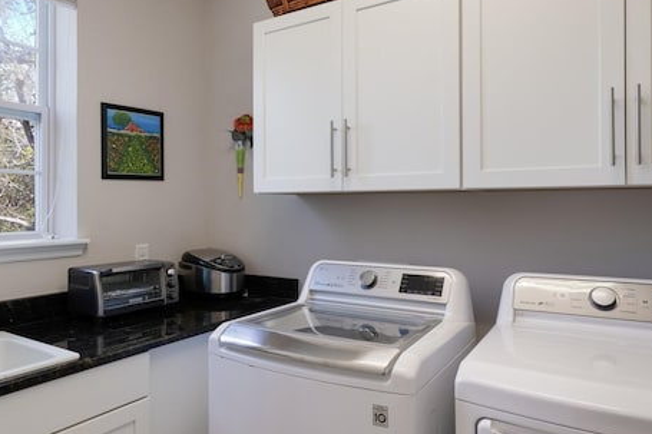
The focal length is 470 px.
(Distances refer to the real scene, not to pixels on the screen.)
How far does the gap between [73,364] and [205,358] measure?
0.59 metres

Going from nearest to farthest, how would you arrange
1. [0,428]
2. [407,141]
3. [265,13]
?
[0,428], [407,141], [265,13]

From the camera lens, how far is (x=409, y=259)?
2.05 m

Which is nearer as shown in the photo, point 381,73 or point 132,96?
point 381,73

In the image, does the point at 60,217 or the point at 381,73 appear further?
the point at 60,217

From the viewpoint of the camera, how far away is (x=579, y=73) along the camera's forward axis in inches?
54.0

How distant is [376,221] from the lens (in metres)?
2.13

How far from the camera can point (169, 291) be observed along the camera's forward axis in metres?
2.13

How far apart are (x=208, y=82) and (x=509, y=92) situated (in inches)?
69.3

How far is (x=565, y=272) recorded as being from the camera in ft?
5.69

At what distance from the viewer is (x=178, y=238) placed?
2517 millimetres

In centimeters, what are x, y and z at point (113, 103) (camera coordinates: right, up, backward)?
(-100, 54, -216)

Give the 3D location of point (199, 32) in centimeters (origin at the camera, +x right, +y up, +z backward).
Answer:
(-72, 106, -260)

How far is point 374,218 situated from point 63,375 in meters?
1.33

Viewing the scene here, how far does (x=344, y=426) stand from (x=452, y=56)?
118 centimetres

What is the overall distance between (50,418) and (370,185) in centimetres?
124

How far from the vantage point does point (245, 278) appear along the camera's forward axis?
8.15 ft

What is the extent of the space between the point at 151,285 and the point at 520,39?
1707 millimetres

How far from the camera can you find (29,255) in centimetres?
185

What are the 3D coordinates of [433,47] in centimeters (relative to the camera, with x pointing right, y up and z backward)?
(36, 58, -159)

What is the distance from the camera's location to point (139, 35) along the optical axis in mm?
2254

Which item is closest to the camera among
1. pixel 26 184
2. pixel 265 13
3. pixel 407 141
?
pixel 407 141

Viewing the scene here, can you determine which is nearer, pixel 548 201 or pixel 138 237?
pixel 548 201
